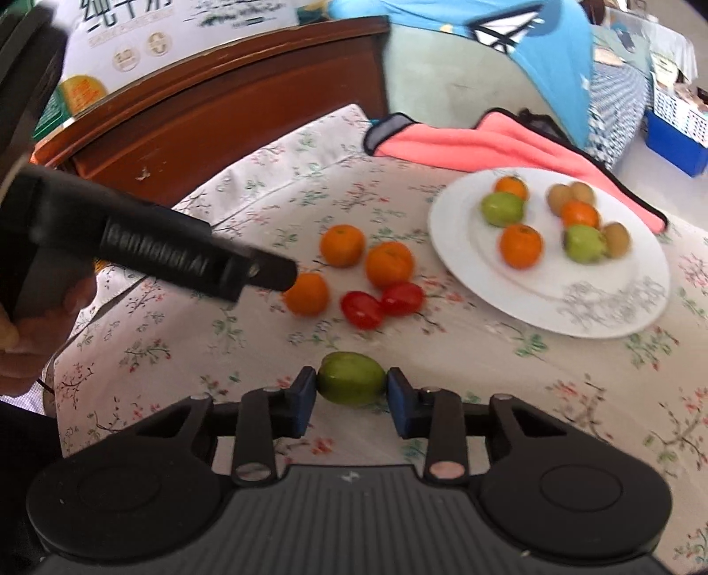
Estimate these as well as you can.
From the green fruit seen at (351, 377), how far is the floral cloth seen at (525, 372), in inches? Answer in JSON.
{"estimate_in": 3.9}
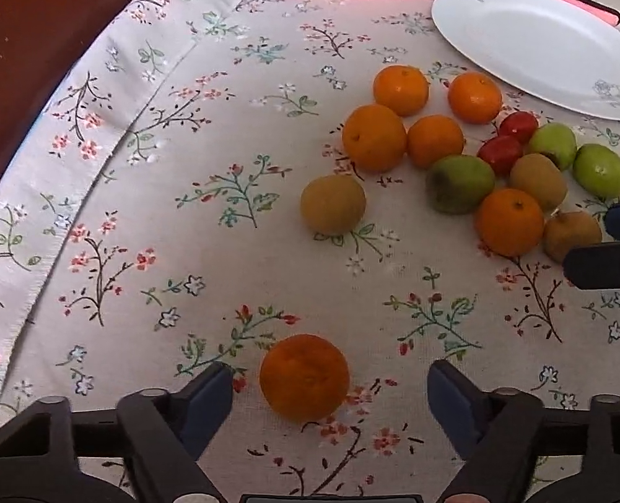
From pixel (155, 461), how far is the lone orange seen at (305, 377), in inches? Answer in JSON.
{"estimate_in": 3.3}
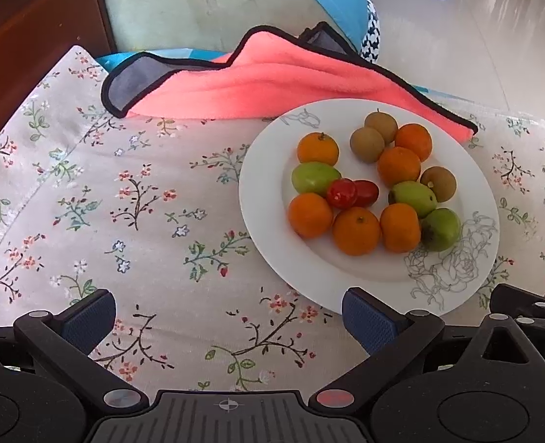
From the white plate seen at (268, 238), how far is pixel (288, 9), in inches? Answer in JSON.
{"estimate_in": 10.0}
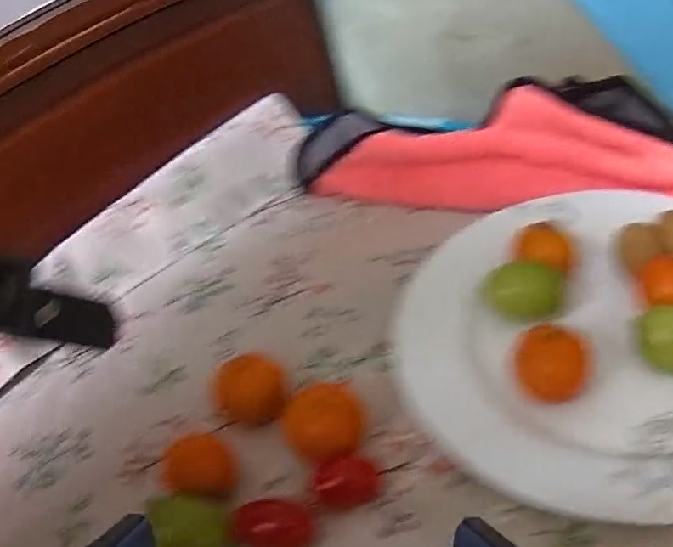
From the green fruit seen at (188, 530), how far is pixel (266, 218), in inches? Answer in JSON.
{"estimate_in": 10.0}
